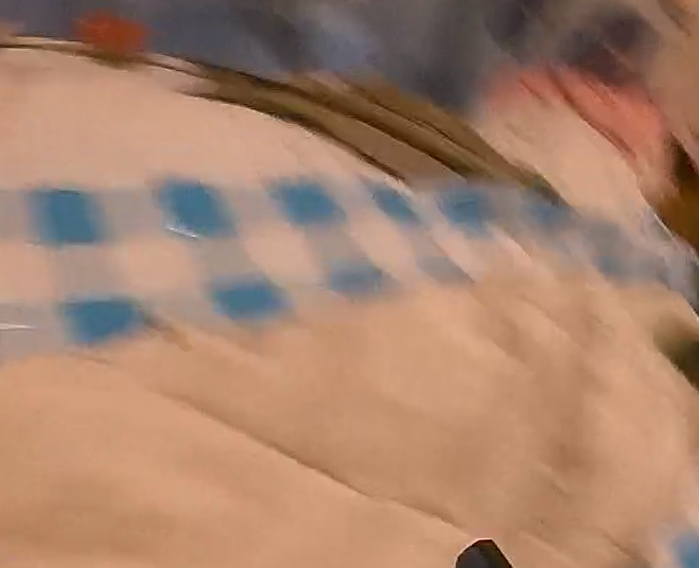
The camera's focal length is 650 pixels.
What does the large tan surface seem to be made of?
It seems to be made of soft fabric, though the blur makes it hard to be certain.
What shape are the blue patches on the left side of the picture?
Roughly square or rectangular
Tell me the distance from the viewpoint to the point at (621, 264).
I'd say 32.5 inches.
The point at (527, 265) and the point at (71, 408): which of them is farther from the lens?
The point at (527, 265) is farther.
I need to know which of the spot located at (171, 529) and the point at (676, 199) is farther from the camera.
The point at (676, 199) is further away.
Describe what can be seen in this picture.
The view is blurry and mostly filled by a cream or tan surface that looks like soft fabric, with a blue and pale grey checked band running across it. Brown strips curve along its upper edge, with grey, reddish and dark blurred areas beyond. A small dark tip pokes in at the bottom edge.
